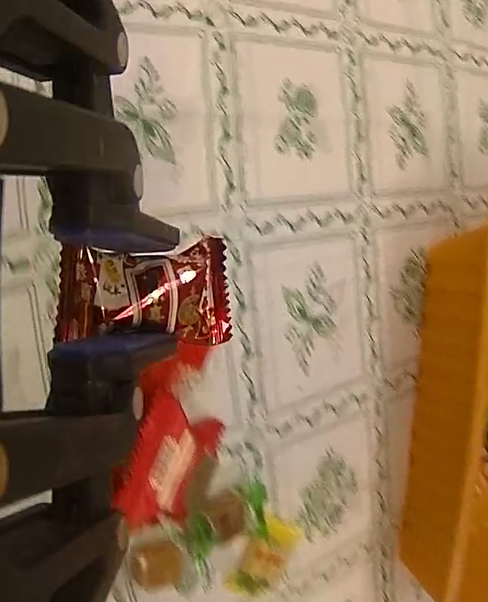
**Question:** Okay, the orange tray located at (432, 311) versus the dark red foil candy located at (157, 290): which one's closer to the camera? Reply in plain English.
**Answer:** Of the dark red foil candy located at (157, 290) and the orange tray located at (432, 311), the one nearer the lens is the dark red foil candy.

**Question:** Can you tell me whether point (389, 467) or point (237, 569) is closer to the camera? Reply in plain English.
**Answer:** Looking at point (389, 467) and point (237, 569), what sits nearer the lens is point (237, 569).

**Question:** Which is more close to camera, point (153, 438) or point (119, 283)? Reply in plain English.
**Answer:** Looking at point (153, 438) and point (119, 283), what sits nearer the lens is point (119, 283).

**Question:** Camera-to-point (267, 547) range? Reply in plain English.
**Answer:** Point (267, 547) sits 28.4 cm from the camera.

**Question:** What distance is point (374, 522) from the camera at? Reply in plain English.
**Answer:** The estimated depth of point (374, 522) from the camera is 34.4 cm.

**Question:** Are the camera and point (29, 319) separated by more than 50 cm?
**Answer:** No

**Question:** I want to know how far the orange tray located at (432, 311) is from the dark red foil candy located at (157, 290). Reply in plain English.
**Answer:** Measured in 3D, the distance from the orange tray located at (432, 311) to the dark red foil candy located at (157, 290) is 23.5 cm.

